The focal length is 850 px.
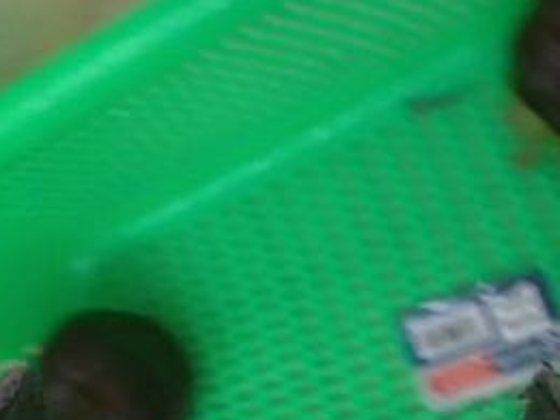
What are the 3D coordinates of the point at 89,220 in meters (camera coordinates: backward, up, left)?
(-0.333, -0.004, 0.074)

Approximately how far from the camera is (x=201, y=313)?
1.105 feet

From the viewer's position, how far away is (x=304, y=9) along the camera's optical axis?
0.242 metres

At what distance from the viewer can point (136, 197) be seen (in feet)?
1.076

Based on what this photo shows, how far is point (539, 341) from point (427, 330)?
0.038 metres

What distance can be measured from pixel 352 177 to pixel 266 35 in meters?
0.081

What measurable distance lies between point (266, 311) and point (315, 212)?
0.042m

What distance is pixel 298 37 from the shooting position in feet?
0.840

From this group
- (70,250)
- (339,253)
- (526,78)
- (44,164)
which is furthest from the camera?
(70,250)

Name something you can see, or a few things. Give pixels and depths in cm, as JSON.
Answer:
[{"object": "dark fruit", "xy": [115, 386], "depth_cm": 29.5}]

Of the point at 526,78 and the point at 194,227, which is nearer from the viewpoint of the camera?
the point at 526,78

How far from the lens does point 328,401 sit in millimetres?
319

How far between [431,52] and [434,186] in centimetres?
4.7

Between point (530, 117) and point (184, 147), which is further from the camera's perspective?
point (184, 147)

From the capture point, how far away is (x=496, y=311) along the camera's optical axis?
0.973 ft

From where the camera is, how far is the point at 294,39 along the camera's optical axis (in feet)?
0.841

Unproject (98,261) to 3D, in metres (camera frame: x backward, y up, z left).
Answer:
(-0.350, -0.021, 0.074)

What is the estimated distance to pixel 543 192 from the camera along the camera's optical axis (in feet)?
0.949
